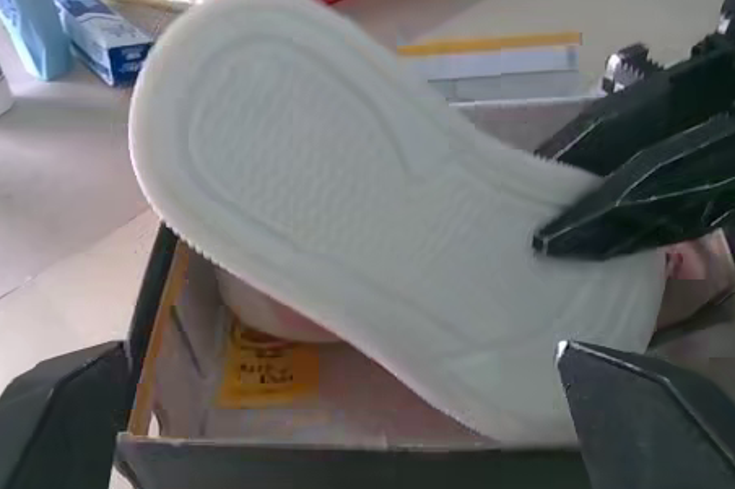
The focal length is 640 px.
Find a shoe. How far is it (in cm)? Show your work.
Location: (313, 168)
Edge pixels: (318, 323), (453, 112)
Span in pixels = √((453 - 318)² + (323 - 112)²) = 250 px
Real span ≈ 6.1 cm
Distance from the camera = focal length · real span / span in pixels = 640 · 6.1 / 250 = 15.6 cm
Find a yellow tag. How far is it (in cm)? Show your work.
Location: (269, 371)
Edge pixels: (225, 363), (318, 378)
Span in pixels = √((318 - 225)² + (378 - 363)²) = 94 px
Real span ≈ 3.7 cm
Distance from the camera = focal length · real span / span in pixels = 640 · 3.7 / 94 = 25.2 cm
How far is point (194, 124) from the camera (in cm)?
14.1
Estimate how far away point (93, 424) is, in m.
0.085
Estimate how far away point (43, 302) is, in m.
0.304
